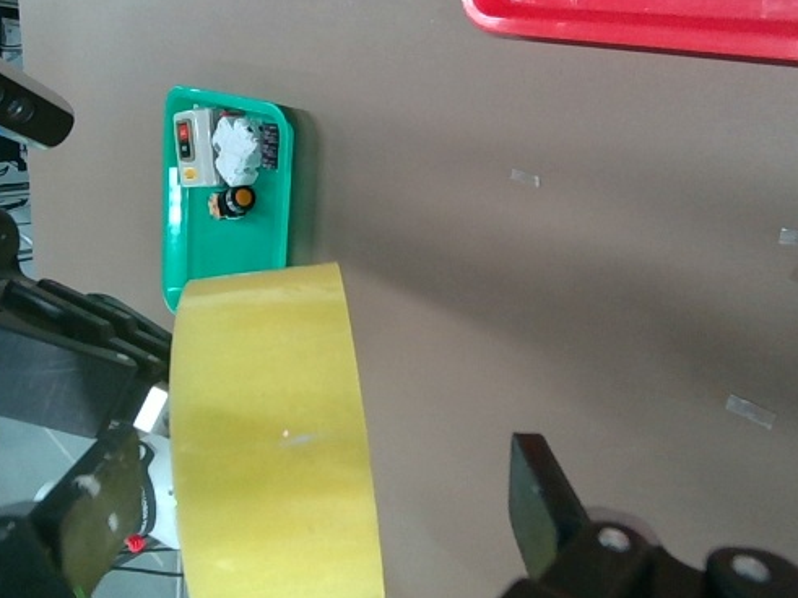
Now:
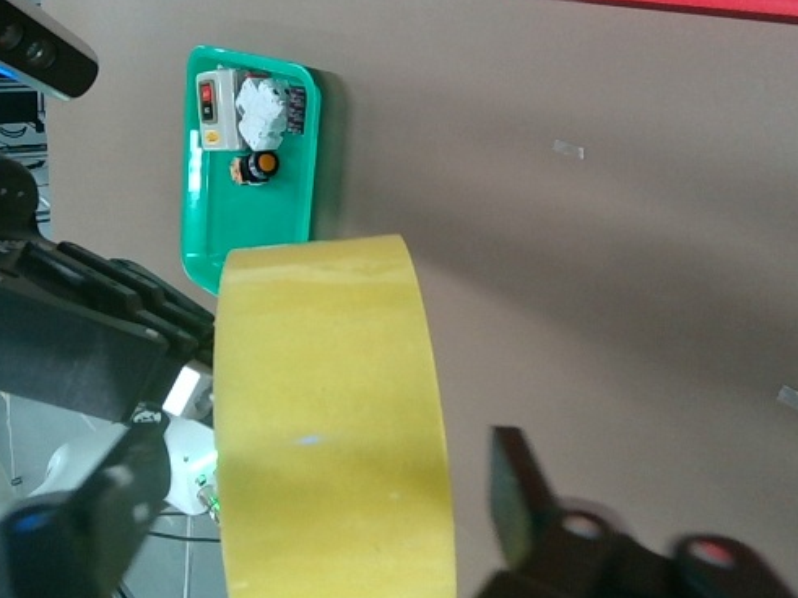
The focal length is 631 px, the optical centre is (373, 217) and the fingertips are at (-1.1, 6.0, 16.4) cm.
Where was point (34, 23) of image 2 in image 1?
[15, 84]
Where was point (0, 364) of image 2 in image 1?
out of view
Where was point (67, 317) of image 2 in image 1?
[46, 346]
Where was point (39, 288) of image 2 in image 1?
[21, 320]
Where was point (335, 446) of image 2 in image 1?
[274, 443]
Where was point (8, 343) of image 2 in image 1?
out of view
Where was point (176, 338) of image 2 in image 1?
[146, 362]
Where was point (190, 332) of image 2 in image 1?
[159, 356]
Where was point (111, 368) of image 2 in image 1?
[85, 389]
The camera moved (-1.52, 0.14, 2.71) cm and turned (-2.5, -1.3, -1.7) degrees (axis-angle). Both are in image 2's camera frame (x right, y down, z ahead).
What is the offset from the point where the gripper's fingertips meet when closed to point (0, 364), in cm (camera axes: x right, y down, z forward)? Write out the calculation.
Match in image 1: out of view, so can't triangulate
Depth ≈ 19.1 cm
Right of the camera = (x - centre x) · depth / focal length = (0 - 373) · 19.1 / 631 = -11.3 cm
Down from the camera = (y - centre y) · depth / focal length = (364 - 217) · 19.1 / 631 = 4.4 cm
Offset = (right, down, depth) - fingertips = (-11.3, 4.4, 19.1) - (-1.1, 6.0, 16.4) = (-10.2, -1.6, 2.7) cm
If I closed now, would that point be between the fingertips? no
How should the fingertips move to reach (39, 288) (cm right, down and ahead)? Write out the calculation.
Match in image 1: (21, 320)
Lens distortion: small
Corrected for the turn = (21, 320) rotated by (2.5, 1.3, 1.7) degrees = (39, 281)
Shift in y = 281 - 288 = -7 px, too small to triangulate
Depth ≈ 19.9 cm
Right of the camera = (x - centre x) · depth / focal length = (39 - 373) · 19.9 / 631 = -10.5 cm
Down from the camera = (y - centre y) · depth / focal length = (288 - 217) · 19.9 / 631 = 2.2 cm
Offset = (right, down, depth) - fingertips = (-10.5, 2.2, 19.9) - (-1.1, 6.0, 16.4) = (-9.4, -3.8, 3.5) cm
If I closed now, would that point be between the fingertips? no
